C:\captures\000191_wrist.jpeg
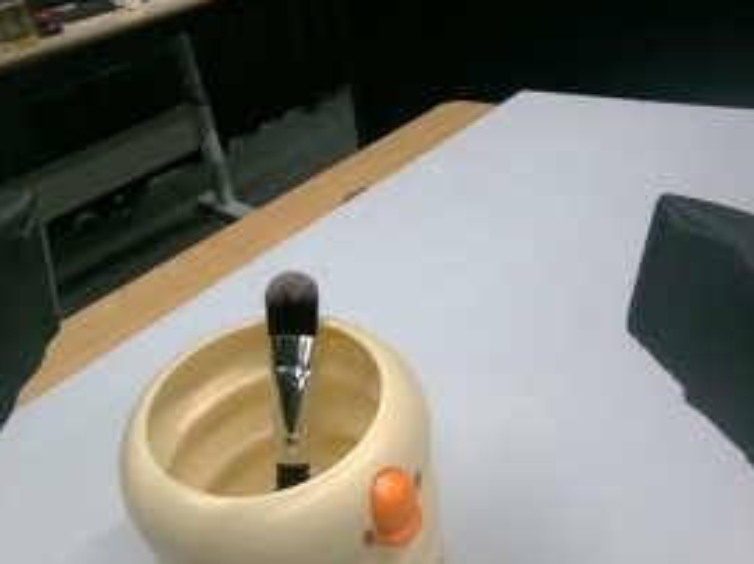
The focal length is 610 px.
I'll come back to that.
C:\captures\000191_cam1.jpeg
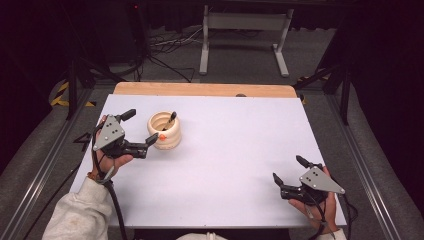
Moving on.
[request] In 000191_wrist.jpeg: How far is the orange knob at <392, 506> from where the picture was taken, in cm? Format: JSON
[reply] {"value_cm": 16.4}
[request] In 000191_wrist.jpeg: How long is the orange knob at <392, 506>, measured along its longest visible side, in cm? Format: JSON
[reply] {"value_cm": 2.1}
